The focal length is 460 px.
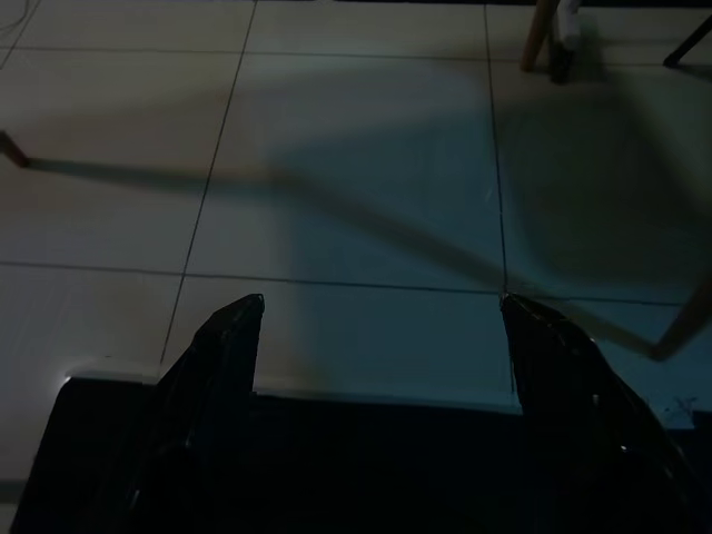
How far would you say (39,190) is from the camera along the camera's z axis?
77.1 centimetres

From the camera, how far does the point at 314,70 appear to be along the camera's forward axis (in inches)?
34.12

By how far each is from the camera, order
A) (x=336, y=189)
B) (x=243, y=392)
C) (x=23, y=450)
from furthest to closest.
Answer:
1. (x=336, y=189)
2. (x=23, y=450)
3. (x=243, y=392)

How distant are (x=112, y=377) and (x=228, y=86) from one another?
0.559 m

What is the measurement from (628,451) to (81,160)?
0.927 m

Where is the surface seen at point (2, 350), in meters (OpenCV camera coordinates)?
(-0.500, 0.117, 0.629)

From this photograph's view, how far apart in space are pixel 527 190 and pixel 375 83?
1.145 ft

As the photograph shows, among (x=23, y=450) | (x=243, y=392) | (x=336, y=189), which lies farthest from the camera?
(x=336, y=189)

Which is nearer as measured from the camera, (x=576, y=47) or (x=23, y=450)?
(x=23, y=450)

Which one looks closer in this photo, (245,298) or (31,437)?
(245,298)

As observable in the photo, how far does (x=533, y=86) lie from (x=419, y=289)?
48.6cm

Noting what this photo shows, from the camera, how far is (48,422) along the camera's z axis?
0.575 metres

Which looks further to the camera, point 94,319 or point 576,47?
point 576,47

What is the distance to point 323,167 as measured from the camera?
0.785m

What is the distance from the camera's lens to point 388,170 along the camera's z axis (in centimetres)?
78.0

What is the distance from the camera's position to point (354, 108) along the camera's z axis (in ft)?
2.725

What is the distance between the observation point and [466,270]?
68.1 cm

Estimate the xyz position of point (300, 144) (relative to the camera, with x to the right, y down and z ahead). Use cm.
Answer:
(-10.2, -22.1, 80.3)

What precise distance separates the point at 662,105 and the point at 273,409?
867 millimetres

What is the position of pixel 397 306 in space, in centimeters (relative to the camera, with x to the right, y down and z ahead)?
(5.7, 5.6, 65.0)

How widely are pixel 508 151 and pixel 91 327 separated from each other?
729 millimetres

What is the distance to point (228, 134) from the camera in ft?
2.658

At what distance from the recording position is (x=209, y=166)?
786mm
